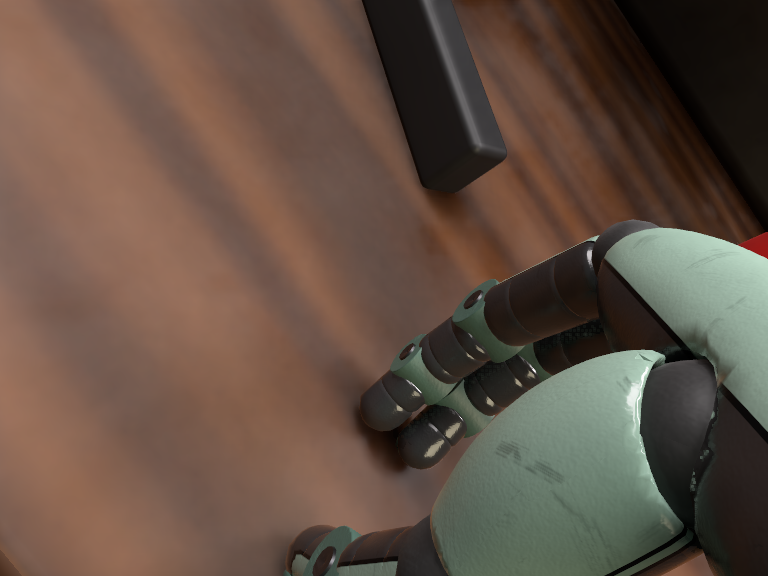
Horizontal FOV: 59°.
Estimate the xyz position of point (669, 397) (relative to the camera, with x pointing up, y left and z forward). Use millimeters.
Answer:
(-12, -31, 74)

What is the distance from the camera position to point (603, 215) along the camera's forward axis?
1.014 ft

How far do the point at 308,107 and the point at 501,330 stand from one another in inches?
3.88

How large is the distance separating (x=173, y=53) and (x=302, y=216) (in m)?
0.052

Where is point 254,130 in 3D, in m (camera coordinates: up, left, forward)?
(0.042, 0.035, 0.183)

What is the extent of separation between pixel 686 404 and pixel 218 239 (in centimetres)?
11.5

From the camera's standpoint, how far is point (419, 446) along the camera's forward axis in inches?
6.37

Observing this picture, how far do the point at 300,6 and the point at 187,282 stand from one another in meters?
0.114

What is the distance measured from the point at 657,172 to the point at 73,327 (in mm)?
334

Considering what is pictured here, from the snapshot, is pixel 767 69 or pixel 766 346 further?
pixel 767 69

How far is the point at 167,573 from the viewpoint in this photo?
0.403 feet

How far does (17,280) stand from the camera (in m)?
0.126

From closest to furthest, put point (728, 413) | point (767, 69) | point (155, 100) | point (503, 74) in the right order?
point (728, 413) → point (155, 100) → point (503, 74) → point (767, 69)

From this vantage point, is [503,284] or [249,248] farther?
[249,248]

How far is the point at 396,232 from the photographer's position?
205mm

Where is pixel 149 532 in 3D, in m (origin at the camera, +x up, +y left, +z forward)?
(-0.044, 0.042, 0.124)

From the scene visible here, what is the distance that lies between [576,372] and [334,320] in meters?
0.099

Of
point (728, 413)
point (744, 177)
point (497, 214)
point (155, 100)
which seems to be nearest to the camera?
point (728, 413)

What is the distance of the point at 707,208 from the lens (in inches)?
16.24

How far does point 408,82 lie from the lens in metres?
0.226

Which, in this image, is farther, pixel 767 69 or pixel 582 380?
pixel 767 69

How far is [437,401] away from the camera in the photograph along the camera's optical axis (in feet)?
0.518

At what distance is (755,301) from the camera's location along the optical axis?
7.8 centimetres
